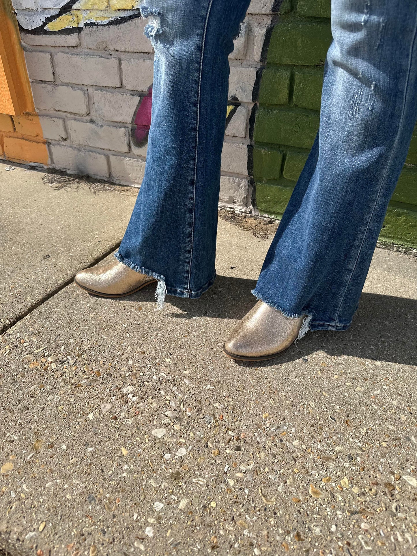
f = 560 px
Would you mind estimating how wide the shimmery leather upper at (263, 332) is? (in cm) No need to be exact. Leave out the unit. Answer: 9
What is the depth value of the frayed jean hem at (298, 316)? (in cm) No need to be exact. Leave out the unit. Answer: 93
